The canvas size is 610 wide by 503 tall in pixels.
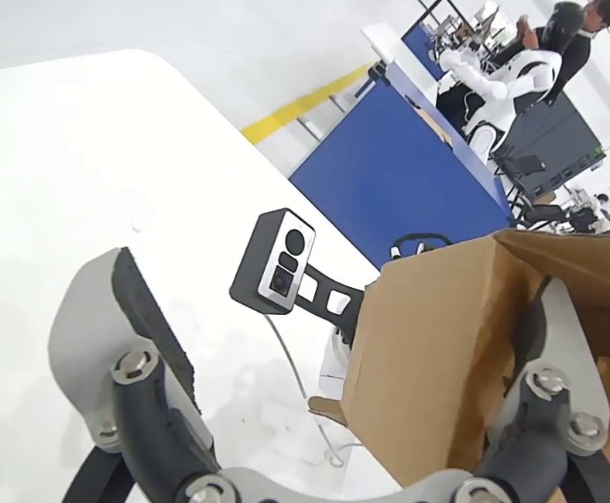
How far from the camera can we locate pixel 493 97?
6.786ft

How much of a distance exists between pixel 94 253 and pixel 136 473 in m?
0.367

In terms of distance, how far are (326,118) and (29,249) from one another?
2.581m

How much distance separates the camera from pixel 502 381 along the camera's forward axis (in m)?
0.107

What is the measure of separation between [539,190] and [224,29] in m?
4.234

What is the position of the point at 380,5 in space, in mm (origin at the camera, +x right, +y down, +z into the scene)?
(1129, -3725, 5495)

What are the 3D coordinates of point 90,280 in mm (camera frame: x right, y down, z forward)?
(-53, 7, 95)

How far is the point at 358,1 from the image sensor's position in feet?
17.334

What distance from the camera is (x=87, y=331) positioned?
0.280 feet

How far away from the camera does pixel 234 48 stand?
94.49 inches

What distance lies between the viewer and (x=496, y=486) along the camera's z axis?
5.9cm

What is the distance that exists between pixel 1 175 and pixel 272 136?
1845 millimetres

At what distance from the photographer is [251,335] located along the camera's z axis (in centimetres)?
44.7

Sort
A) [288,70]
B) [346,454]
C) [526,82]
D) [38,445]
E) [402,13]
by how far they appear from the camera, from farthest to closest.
1. [402,13]
2. [288,70]
3. [526,82]
4. [346,454]
5. [38,445]

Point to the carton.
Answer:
[417,368]

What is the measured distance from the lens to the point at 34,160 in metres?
0.399

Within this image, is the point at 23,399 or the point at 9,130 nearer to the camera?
the point at 23,399

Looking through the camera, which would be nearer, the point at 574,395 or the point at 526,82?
the point at 574,395
